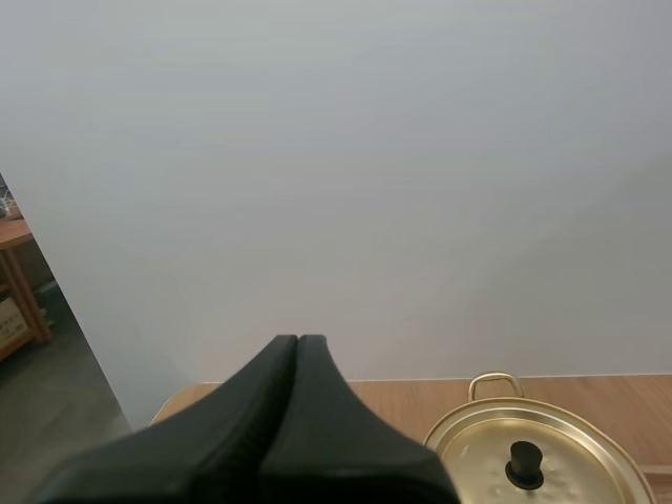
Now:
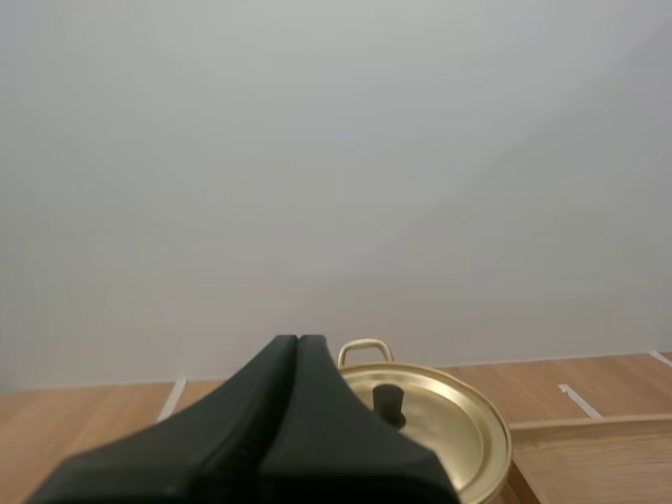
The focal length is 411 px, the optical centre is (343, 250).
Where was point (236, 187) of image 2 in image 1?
[359, 221]
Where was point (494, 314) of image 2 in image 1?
[629, 328]
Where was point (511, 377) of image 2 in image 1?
[649, 394]
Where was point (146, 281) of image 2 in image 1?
[284, 305]
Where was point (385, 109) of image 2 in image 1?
[511, 132]
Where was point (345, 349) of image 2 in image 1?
[475, 382]
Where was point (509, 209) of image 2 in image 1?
[655, 223]
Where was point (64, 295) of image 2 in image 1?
[219, 317]
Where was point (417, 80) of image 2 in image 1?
[547, 96]
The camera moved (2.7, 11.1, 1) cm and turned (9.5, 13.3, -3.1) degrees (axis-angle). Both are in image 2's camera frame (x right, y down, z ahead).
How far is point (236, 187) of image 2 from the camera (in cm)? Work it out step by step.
Same point in image 1: (359, 221)
Lens distortion: small
Corrected for the turn = (359, 221) rotated by (-9.5, -13.3, 3.1) degrees = (262, 288)
Shift in y = 288 - 187 = 101 px
Pixels from centre = 288 - 250 = 38 px
Depth = (focal length · move down - pixels from centre · move ahead) / shift = (411 · 11.1 - 38 · 1) / 101 = (4562.1 - 38) / 101 = 4524.1 / 101 = 44.8 cm
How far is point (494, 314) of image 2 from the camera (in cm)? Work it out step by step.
Same point in image 1: (629, 328)
Lens distortion: small
Corrected for the turn = (629, 328) rotated by (-9.5, -13.3, 3.1) degrees = (509, 400)
Shift in y = 400 - 314 = 86 px
Pixels from centre = 400 - 250 = 150 px
Depth = (focal length · move down - pixels from centre · move ahead) / shift = (411 · 11.1 - 150 · 1) / 86 = (4562.1 - 150) / 86 = 4412.1 / 86 = 51.3 cm
